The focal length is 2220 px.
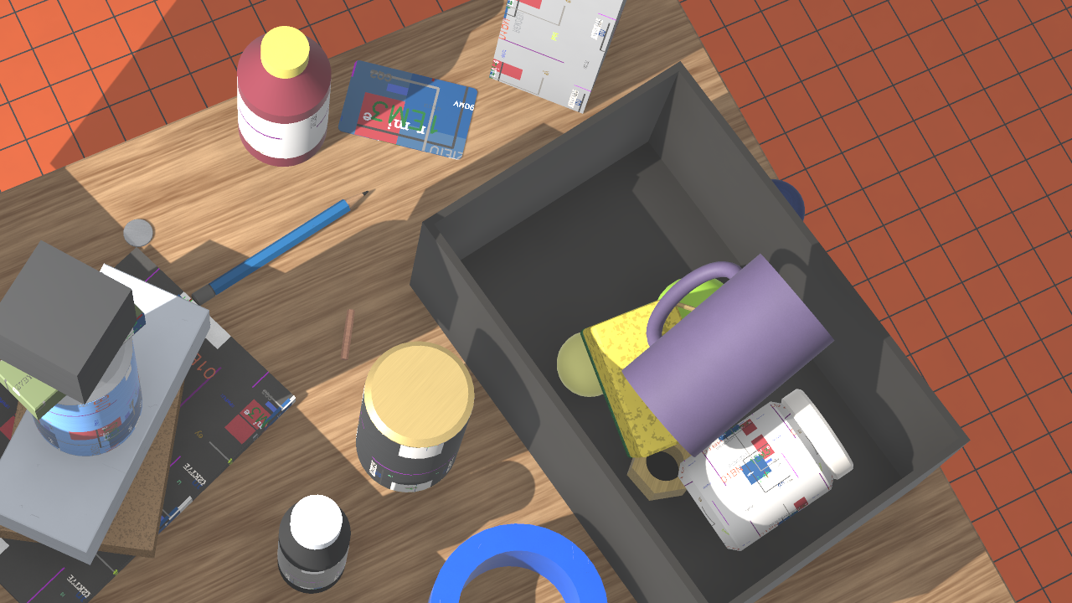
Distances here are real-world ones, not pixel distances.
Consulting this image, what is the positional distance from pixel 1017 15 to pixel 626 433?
134.1 centimetres

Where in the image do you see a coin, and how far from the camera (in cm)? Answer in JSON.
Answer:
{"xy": [137, 233], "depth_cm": 146.0}

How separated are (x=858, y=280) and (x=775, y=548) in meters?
1.037

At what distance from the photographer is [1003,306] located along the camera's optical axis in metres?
2.456

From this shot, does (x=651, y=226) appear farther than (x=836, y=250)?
No

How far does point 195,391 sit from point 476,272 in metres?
0.202

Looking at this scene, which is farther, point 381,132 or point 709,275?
point 381,132

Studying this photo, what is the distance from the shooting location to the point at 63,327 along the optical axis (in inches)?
45.61

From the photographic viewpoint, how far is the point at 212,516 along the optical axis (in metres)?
1.409

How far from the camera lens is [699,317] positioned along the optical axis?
1.327 metres

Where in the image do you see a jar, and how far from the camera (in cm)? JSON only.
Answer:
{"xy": [765, 470], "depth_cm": 137.0}

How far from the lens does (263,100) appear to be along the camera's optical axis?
140.3 cm

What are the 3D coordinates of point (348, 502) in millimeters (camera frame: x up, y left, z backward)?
(-128, 120, -1422)

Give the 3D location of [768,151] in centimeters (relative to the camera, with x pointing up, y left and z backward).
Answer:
(16.8, -25.9, -248.1)

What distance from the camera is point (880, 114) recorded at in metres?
2.512

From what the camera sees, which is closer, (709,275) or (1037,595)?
(709,275)

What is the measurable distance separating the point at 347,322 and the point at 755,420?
10.84 inches

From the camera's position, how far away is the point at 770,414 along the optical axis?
4.546ft

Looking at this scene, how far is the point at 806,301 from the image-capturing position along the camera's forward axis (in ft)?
4.731
